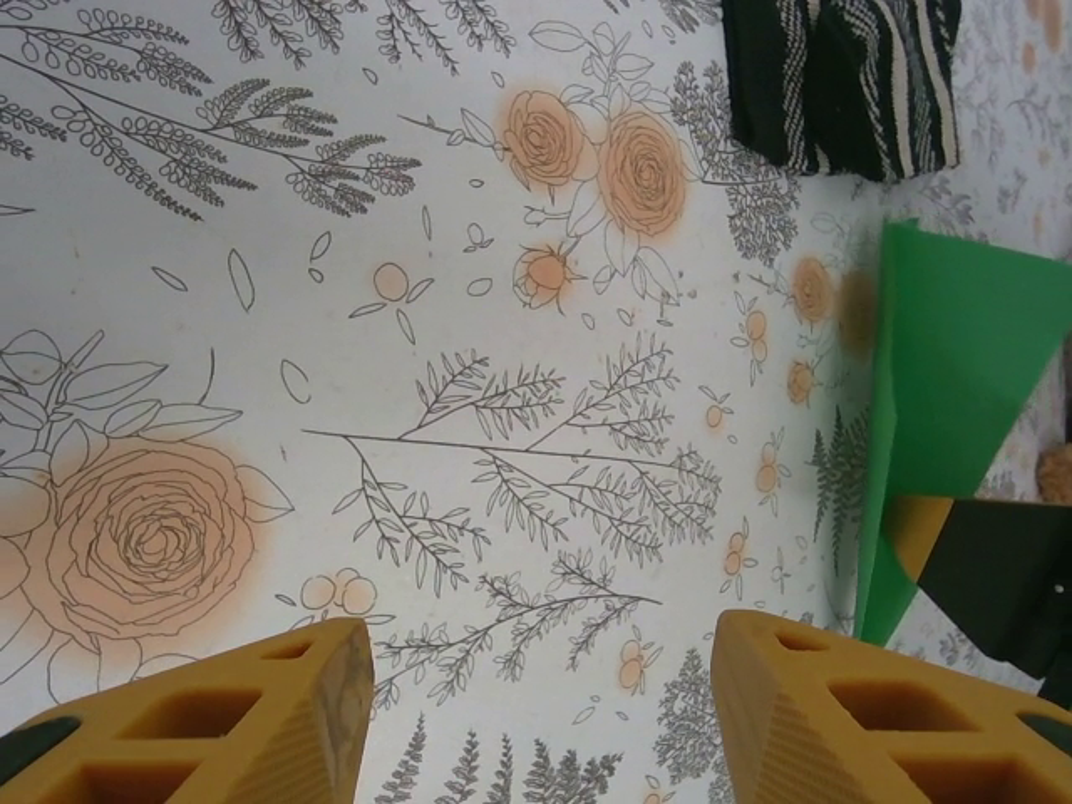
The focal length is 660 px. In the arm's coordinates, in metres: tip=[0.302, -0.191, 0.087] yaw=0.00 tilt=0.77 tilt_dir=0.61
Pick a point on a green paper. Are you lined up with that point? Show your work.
Green paper: at (974, 314)
Spot straight below the gripper: (334, 545)
Gap right in the image ≈ 0.263 m
Gap up in the image ≈ 0.062 m
Image right, in the arm's axes = (cos(yaw), sin(yaw)) = (cos(0.00), sin(0.00)) = (1.000, 0.000)
Image up, in the arm's axes = (-sin(yaw), cos(yaw)) = (0.000, 1.000)
Move = gap right × image right + gap up × image up = 0.263 × (1.000, 0.000) + 0.062 × (0.000, 1.000) = (0.263, 0.062) m
Goal = tip + move = (0.302, -0.191) + (0.263, 0.062) = (0.565, -0.129) m
Length of the move = √(0.263² + 0.062²) = 0.270 m
Lined up (within 0.02 m)? 0.270 ≥ 0.02, so no
